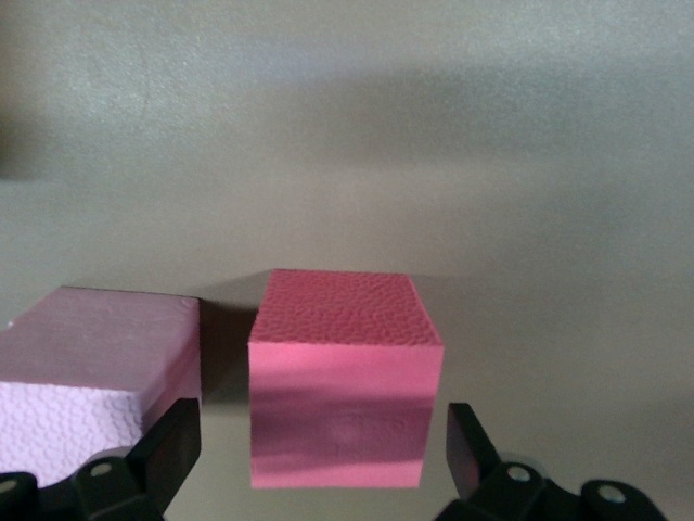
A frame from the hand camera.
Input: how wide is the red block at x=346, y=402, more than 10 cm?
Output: No.
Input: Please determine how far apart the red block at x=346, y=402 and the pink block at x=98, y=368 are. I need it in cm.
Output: The red block at x=346, y=402 and the pink block at x=98, y=368 sit about 8.1 cm from each other.
